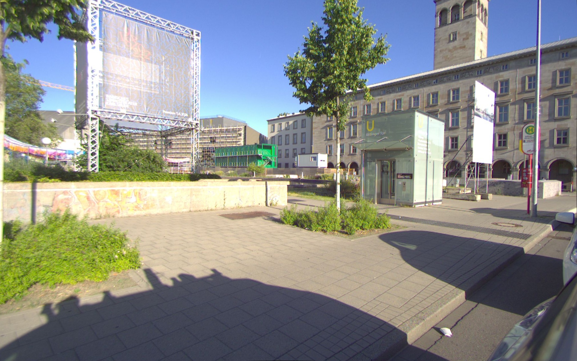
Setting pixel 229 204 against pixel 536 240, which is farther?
pixel 229 204

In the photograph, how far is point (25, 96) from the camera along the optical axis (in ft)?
176

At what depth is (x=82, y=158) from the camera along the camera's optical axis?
14.9 metres

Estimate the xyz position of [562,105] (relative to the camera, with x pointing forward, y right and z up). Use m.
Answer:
(42.77, 39.86, 9.90)

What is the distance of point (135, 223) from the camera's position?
23.5 ft

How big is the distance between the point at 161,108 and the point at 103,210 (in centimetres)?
859

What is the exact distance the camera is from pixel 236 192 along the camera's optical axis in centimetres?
1059

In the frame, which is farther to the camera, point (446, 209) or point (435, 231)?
point (446, 209)

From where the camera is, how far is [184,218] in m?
8.06

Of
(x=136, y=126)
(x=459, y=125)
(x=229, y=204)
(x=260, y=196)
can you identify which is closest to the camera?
(x=229, y=204)

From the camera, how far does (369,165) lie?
49.0 ft

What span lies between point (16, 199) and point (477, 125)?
68.3 feet

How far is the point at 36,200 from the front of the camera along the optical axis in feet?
22.8

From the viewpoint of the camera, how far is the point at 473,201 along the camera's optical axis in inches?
645

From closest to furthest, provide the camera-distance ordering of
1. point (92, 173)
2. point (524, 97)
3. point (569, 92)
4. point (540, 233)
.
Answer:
point (540, 233)
point (92, 173)
point (569, 92)
point (524, 97)

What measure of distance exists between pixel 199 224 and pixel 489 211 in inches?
446

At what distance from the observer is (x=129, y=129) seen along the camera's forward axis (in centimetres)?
1871

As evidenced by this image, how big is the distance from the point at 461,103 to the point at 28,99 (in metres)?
80.8

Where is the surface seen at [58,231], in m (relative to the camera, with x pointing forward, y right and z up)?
(4.40, -3.33, -0.78)

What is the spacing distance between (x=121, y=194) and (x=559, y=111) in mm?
56668

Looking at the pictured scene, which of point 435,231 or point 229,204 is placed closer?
point 435,231

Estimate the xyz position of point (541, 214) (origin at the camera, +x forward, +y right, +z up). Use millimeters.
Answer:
(10811, 9324, -1287)

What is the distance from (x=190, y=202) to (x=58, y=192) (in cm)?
339
